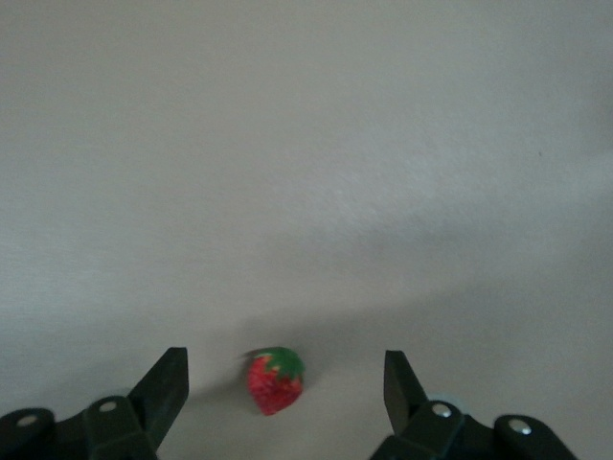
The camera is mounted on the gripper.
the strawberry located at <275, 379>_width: 31 millimeters
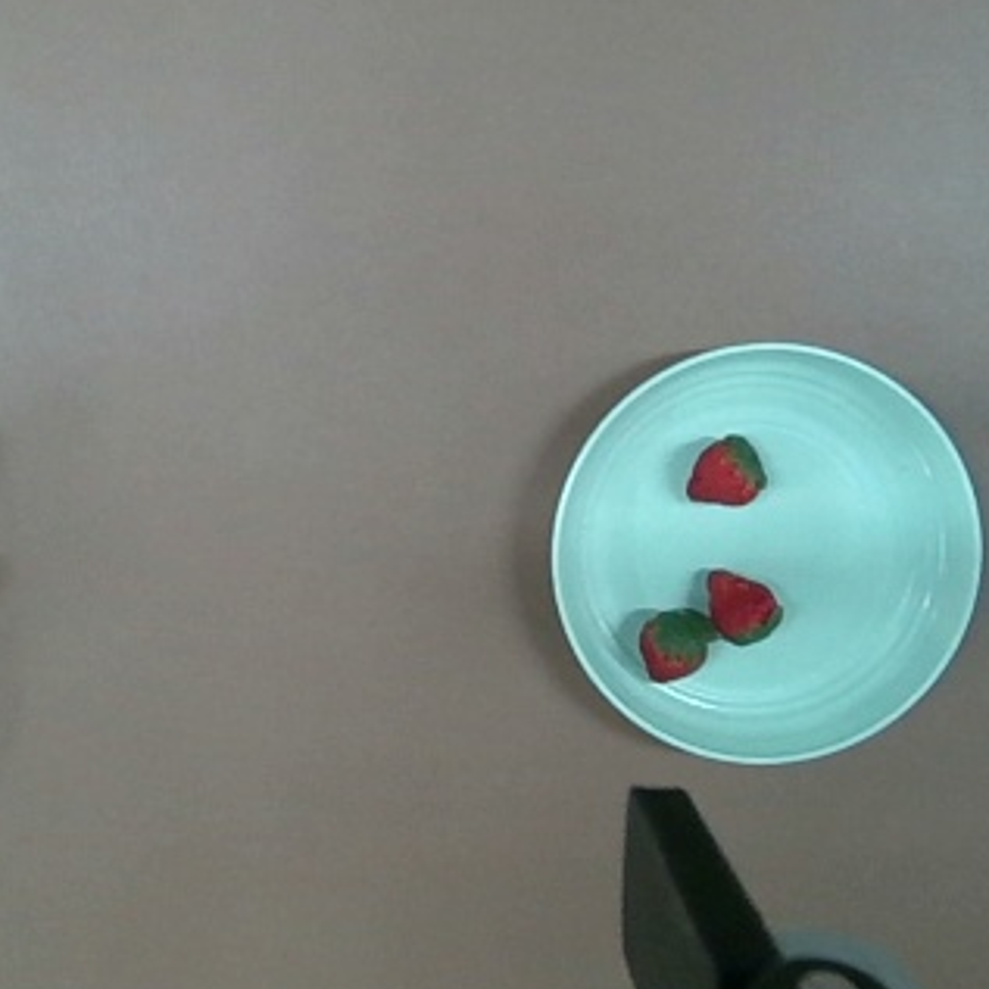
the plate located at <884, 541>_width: 197 millimeters
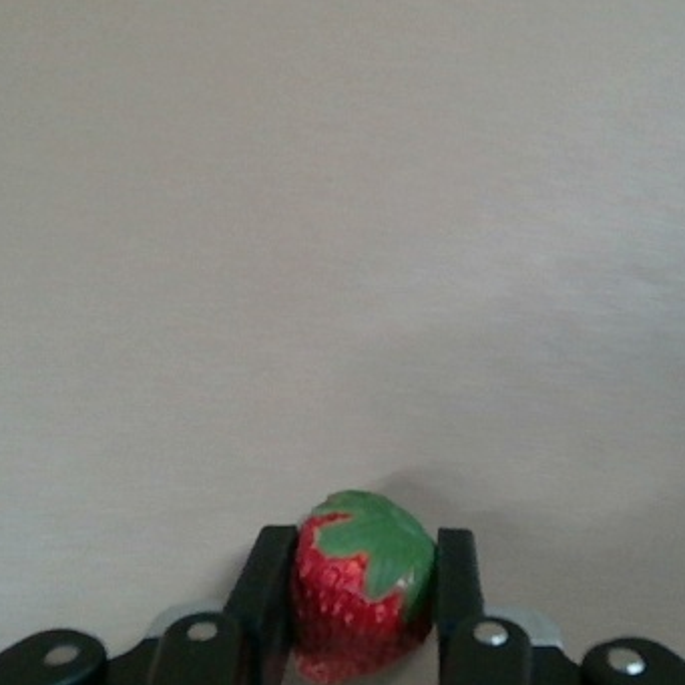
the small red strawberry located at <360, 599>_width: 25 millimeters
